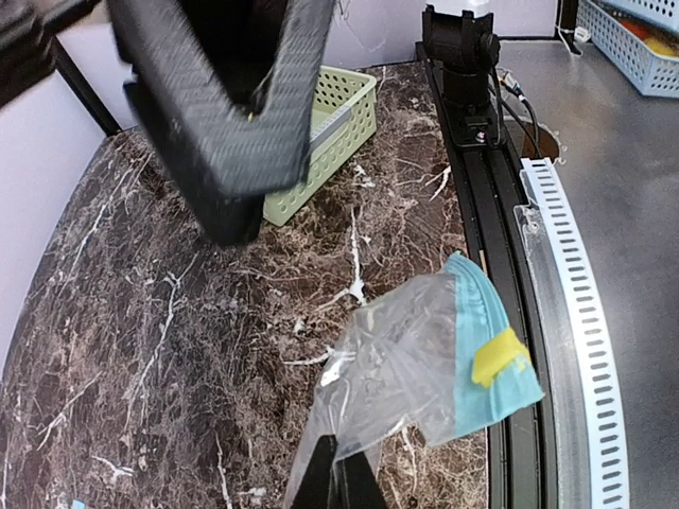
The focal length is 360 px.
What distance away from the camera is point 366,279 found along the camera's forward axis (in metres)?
0.355

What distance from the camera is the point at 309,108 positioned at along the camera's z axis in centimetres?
6.9

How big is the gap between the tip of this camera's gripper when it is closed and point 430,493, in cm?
21.3

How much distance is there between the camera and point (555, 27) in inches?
19.64

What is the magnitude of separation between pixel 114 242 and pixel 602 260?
2.079 ft

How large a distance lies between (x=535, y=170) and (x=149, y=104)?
407mm

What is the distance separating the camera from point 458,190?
1.262 feet

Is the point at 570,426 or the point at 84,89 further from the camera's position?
the point at 84,89

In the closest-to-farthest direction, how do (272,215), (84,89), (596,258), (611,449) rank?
1. (611,449)
2. (596,258)
3. (272,215)
4. (84,89)

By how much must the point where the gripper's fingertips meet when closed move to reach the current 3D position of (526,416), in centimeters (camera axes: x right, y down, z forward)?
(15.9, 7.8, 15.8)

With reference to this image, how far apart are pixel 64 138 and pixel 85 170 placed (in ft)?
0.310

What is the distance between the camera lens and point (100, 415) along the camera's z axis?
340mm

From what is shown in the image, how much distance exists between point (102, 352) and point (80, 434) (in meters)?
0.110

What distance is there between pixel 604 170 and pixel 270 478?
49.3 centimetres

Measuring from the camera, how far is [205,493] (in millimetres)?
275

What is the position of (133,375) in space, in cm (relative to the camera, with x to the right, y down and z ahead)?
(-22.5, 13.6, 35.8)

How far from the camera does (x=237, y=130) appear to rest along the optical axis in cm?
6.4

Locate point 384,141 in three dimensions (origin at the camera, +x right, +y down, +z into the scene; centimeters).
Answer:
(7.0, -14.8, 45.3)

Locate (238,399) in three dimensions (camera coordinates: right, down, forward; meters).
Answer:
(-0.087, 0.136, 0.320)

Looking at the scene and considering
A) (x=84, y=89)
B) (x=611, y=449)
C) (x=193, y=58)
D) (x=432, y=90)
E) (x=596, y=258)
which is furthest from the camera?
(x=84, y=89)

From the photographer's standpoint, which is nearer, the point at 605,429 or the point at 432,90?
the point at 605,429

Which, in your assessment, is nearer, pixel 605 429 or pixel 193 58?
pixel 193 58

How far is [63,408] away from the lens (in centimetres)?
35.4

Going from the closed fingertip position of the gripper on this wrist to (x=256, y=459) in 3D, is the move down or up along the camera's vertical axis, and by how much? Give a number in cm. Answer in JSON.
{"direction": "down", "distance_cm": 12.7}

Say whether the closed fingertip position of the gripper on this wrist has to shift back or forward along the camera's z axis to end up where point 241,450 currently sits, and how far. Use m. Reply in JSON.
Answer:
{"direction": "forward", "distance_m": 0.200}

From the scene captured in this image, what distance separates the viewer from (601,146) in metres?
0.366

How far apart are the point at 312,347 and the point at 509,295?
0.191 metres
